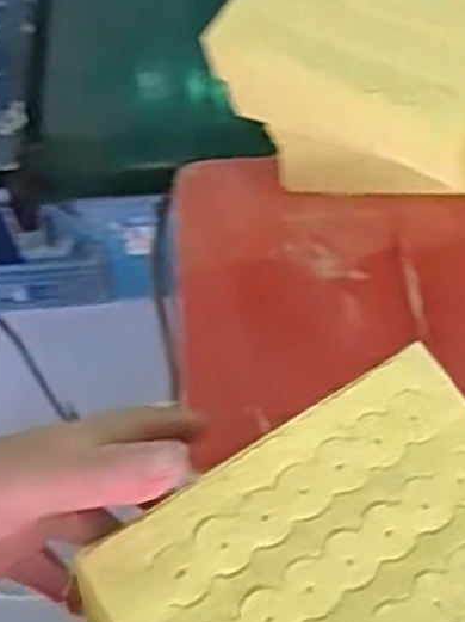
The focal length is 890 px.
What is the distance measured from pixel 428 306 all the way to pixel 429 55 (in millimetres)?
149

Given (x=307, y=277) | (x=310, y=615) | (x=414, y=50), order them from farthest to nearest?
(x=307, y=277), (x=414, y=50), (x=310, y=615)

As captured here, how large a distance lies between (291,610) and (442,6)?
35.9 centimetres

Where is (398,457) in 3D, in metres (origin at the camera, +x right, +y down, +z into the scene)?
(0.067, 0.059, 0.357)

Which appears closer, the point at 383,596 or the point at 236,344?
the point at 383,596

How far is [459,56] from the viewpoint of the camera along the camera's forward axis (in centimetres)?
50.1

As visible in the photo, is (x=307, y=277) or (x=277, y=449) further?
(x=307, y=277)

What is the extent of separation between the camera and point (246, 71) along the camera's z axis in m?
0.503

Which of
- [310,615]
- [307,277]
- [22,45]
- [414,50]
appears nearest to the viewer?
[310,615]

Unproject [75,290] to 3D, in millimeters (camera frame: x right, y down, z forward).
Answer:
(-213, -30, 1263)

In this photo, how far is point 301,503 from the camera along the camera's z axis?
351 mm

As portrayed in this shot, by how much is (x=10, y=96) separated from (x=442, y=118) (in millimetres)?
290

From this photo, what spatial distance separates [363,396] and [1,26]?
16.36 inches

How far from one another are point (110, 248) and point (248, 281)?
0.676 m

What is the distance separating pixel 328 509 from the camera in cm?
35.0

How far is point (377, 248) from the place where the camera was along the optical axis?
56.1 cm

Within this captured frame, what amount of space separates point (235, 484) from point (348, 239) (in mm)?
253

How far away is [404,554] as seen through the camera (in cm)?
33.9

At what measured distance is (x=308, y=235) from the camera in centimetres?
56.6

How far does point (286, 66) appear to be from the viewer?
494 millimetres

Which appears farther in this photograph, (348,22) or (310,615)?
(348,22)

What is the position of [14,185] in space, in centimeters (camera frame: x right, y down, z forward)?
(-14.0, -8.2, 59.9)

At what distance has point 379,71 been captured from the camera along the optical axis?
493 mm
